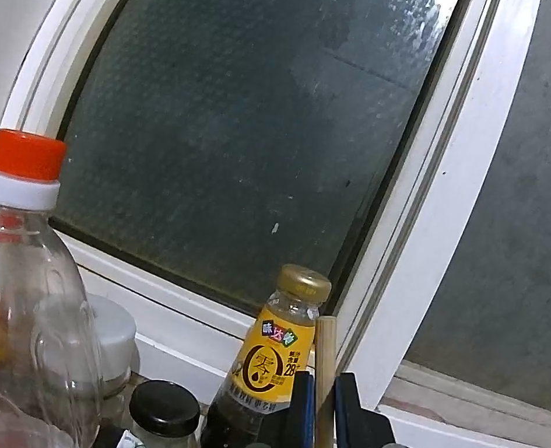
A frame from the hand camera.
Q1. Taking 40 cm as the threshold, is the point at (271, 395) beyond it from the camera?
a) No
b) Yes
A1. a

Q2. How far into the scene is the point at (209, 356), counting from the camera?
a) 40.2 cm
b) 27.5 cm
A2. b

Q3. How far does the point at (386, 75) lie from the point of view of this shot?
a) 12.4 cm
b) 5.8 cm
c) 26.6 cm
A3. c

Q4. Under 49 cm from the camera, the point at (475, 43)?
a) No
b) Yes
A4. b

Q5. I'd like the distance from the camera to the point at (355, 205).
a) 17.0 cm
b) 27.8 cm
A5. b

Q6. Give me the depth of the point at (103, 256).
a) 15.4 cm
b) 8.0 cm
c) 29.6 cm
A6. c

